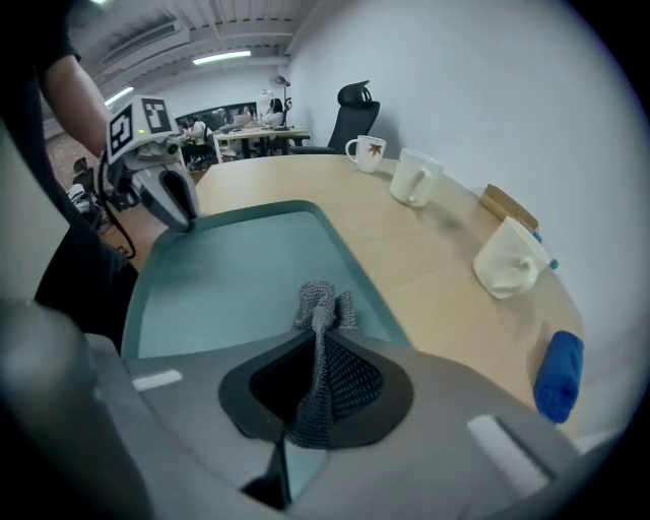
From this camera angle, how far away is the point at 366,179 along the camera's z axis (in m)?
0.358

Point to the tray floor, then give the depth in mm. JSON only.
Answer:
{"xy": [234, 274], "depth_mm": 148}

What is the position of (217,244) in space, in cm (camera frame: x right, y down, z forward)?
(-13.6, -1.4, 17.3)

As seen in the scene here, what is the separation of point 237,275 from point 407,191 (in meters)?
0.313

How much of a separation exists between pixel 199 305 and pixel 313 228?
16.1 centimetres

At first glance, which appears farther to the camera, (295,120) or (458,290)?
(295,120)

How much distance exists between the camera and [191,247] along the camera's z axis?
166 millimetres

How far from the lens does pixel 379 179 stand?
1.215ft

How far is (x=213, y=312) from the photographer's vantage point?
0.119 m

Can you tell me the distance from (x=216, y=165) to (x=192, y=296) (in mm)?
477

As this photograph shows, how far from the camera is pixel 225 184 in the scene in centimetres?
29.3

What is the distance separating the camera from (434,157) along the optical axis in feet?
2.018

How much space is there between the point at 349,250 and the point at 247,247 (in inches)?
4.79

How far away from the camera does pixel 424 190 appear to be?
24.3 centimetres

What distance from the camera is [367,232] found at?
211mm

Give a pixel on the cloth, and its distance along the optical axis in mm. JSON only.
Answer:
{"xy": [320, 305], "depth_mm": 116}

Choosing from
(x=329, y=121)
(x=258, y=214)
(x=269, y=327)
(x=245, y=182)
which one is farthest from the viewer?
(x=329, y=121)

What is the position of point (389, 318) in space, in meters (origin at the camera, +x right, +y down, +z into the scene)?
(0.059, 0.056, 0.123)

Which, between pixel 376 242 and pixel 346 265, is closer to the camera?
pixel 346 265
